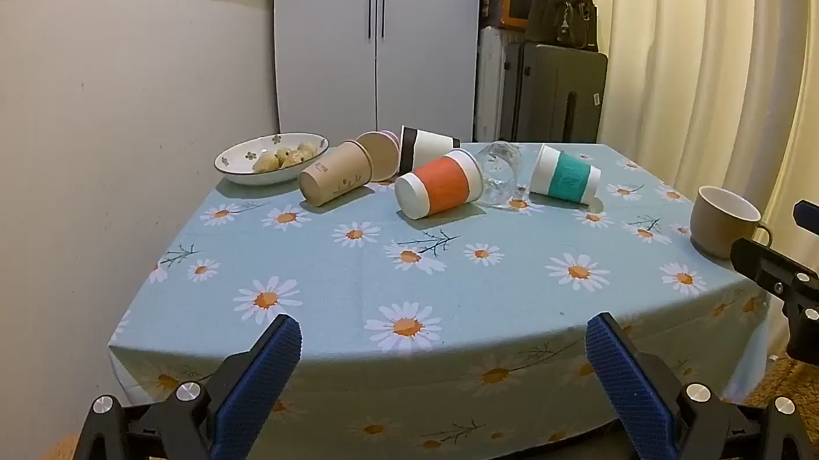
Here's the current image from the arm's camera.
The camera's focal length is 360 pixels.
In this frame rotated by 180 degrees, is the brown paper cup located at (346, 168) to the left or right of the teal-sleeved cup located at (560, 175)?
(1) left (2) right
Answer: 2
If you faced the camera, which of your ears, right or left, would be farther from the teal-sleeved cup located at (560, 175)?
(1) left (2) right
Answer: 2
